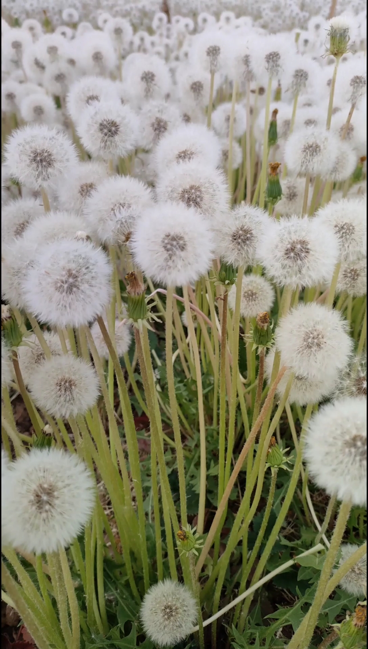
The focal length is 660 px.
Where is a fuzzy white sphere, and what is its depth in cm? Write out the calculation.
Position in the image: (68, 283)
Edge pixels: (36, 316), (102, 251)
Apparent size = sqrt((102 - 36)^2 + (316 - 251)^2) = 93 px
True size ≈ 4.7 cm
Depth = focal length * true size / apparent size = 660 * 4.7 / 93 = 33.4 cm
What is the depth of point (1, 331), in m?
0.348
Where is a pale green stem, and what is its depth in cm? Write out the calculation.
Position in the image: (200, 414)
Edge pixels: (185, 286), (202, 533)
Apparent size = sqrt((202 - 185)^2 + (533 - 286)^2) = 248 px
True size ≈ 17.1 cm
Depth = focal length * true size / apparent size = 660 * 17.1 / 248 = 45.5 cm
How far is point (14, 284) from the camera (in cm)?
38.9
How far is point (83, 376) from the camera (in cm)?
37.4
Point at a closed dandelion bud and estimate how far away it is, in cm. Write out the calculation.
Position in the image: (136, 298)
Edge pixels: (132, 271), (138, 320)
Apparent size = sqrt((138 - 132)^2 + (320 - 271)^2) = 49 px
True size ≈ 2.5 cm
Depth = focal length * true size / apparent size = 660 * 2.5 / 49 = 33.7 cm
